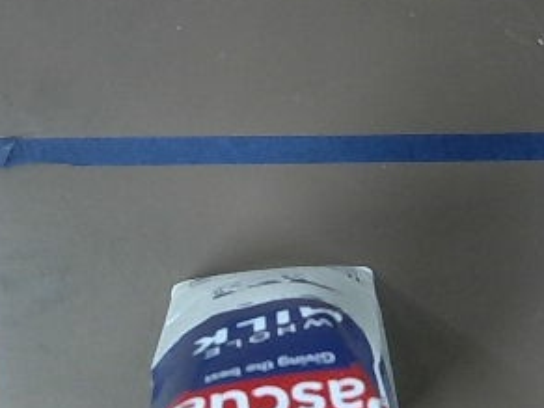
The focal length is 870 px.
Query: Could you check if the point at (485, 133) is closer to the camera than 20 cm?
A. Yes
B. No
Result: B
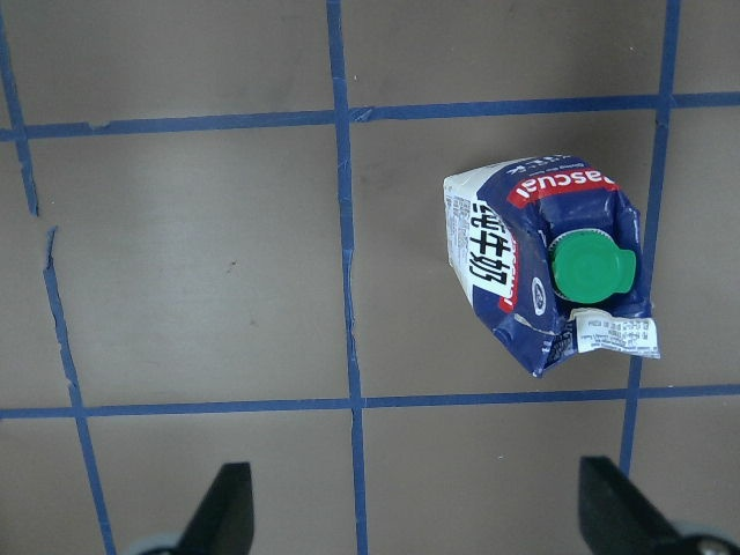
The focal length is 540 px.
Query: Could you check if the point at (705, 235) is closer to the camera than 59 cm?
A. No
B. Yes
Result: B
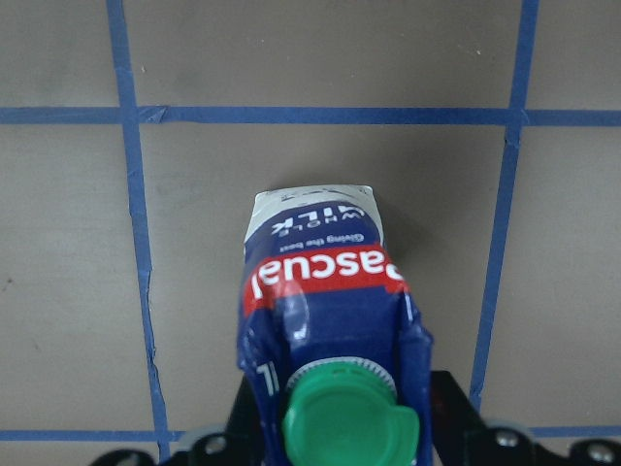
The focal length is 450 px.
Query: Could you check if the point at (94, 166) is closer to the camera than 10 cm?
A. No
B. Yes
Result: A
